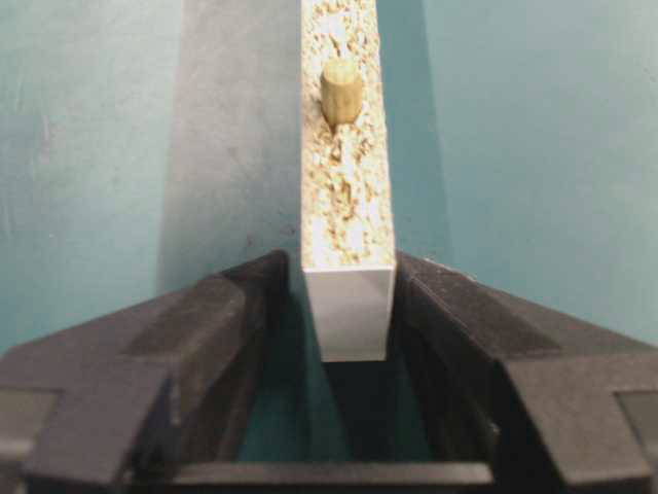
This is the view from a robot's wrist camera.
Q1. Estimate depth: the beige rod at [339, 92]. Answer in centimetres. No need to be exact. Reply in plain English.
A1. From the viewpoint of this photo, the beige rod at [339, 92] is 10 cm away.

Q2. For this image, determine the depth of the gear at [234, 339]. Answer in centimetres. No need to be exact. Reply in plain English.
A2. I can't spot any gear.

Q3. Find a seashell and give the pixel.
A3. I can't answer that: there isn't a seashell in the photo.

